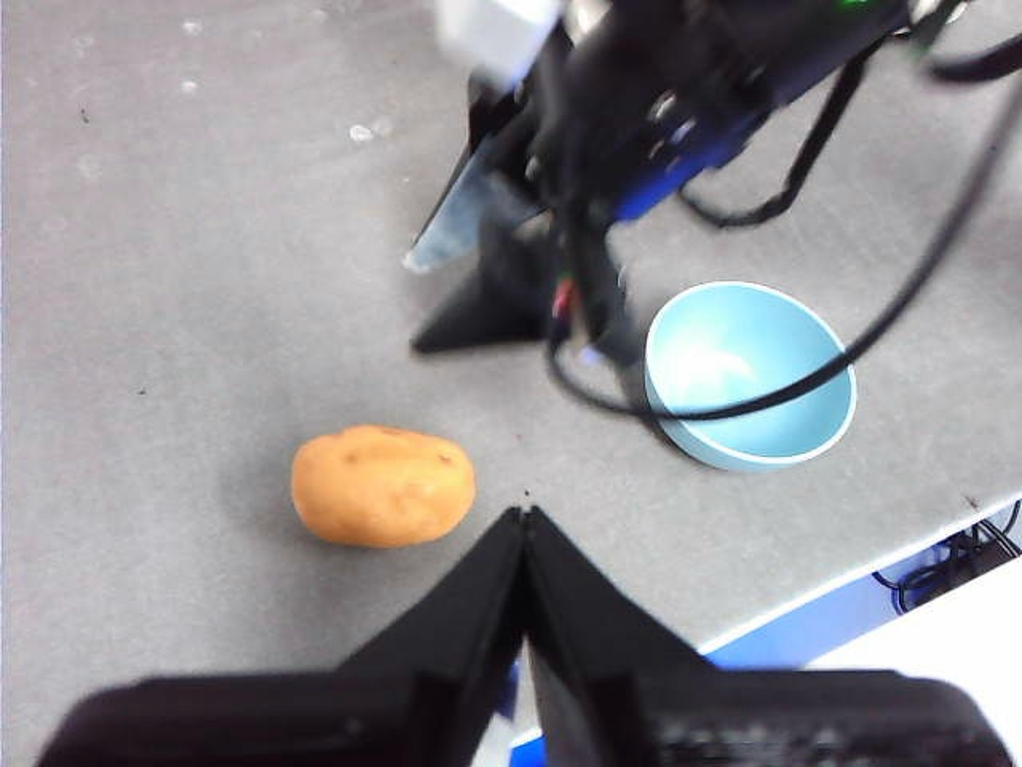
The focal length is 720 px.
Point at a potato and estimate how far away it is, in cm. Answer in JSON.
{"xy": [385, 484], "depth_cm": 35.0}
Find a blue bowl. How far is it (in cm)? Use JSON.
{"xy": [749, 374], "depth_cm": 46.1}
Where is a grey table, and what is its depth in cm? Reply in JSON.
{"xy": [194, 240], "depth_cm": 48.1}
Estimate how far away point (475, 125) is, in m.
0.328
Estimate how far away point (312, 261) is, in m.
0.483
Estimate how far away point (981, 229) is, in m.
0.560
